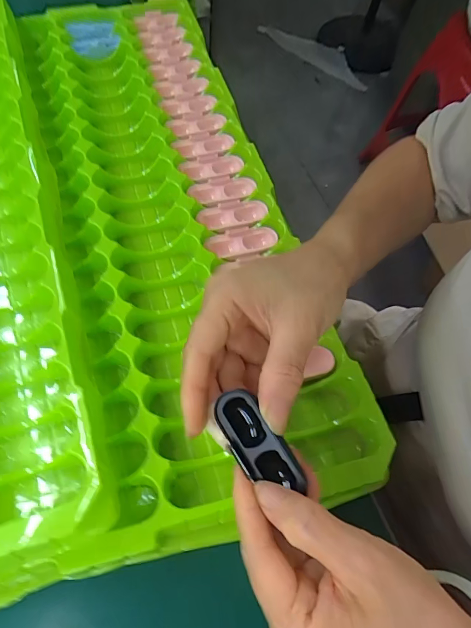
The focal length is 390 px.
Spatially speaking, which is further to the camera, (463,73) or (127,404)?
(463,73)

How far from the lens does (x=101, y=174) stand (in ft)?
1.24

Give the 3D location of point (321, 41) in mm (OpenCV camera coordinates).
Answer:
(338, -1099, 1852)

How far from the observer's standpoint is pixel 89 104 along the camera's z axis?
0.42 metres

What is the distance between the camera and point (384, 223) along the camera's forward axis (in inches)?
11.51

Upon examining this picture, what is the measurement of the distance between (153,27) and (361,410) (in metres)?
0.48

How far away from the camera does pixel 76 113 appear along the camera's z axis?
1.318 ft

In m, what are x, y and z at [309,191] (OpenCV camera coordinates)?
(0.243, -0.406, 1.459)

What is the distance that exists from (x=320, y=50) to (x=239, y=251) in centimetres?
181.5

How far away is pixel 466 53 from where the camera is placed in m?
1.17

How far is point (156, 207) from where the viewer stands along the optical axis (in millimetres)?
387

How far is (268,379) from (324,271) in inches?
2.77

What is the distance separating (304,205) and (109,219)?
46.26 inches

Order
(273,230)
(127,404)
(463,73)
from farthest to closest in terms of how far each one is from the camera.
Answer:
(463,73), (273,230), (127,404)

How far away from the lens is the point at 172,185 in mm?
370

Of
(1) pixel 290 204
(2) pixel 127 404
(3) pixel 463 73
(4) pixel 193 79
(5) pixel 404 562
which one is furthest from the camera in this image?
(1) pixel 290 204

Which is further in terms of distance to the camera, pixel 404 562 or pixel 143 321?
pixel 143 321

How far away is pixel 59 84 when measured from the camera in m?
0.42

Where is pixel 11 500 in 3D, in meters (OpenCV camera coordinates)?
(-0.134, 0.112, 0.210)

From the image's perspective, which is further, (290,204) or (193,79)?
(290,204)

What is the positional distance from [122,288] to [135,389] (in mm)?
92

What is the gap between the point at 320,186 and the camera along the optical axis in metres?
1.49

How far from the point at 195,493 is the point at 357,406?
126 millimetres
